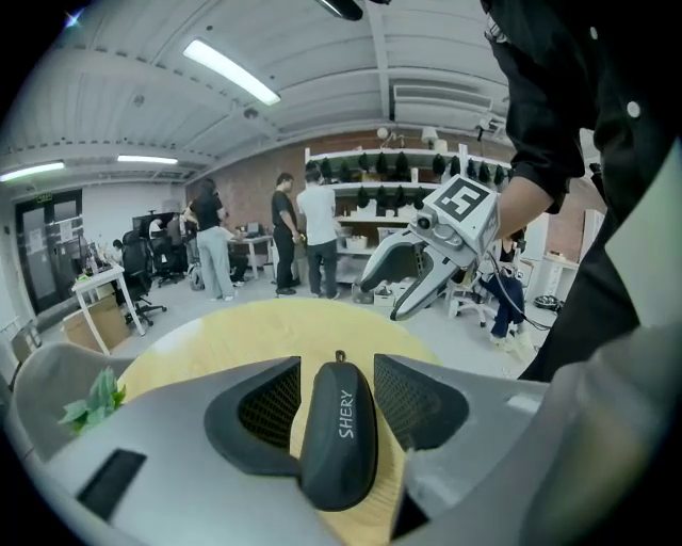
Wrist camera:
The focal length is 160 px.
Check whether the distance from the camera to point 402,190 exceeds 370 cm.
No
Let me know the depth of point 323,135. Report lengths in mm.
2313 mm
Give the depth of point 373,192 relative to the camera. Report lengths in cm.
194.9 cm
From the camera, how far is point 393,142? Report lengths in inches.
70.2 in
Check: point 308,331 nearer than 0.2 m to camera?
No
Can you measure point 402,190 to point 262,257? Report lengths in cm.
296.8 cm
